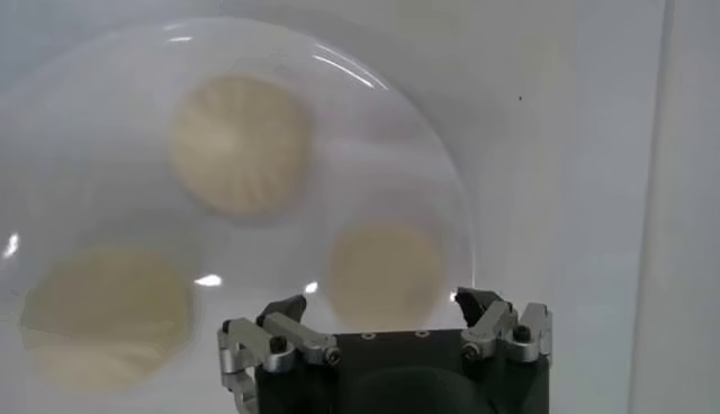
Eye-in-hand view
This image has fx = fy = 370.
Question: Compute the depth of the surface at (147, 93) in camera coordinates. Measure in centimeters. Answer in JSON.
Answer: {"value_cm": 21.3}

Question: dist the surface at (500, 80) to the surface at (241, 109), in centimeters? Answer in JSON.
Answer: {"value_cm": 20.5}

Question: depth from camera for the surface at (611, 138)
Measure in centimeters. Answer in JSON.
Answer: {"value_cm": 33.5}

